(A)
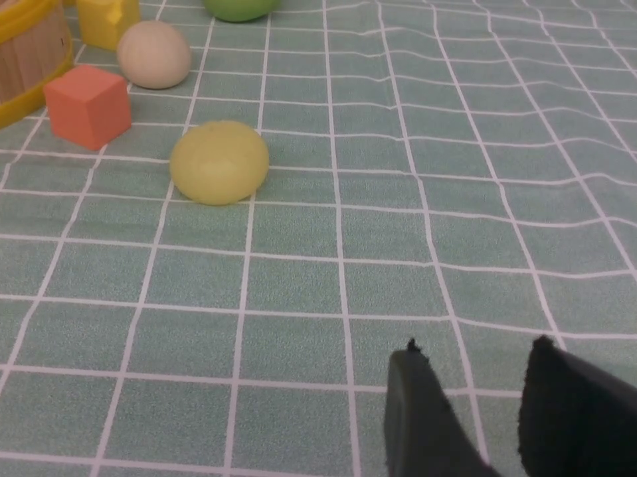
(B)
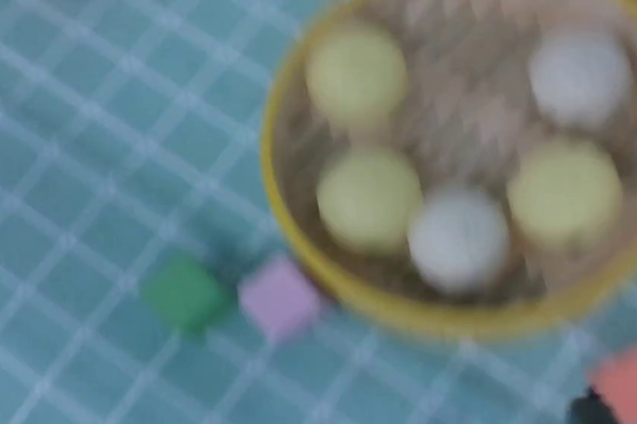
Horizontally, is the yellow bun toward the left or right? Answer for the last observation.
right
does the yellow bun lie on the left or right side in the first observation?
left
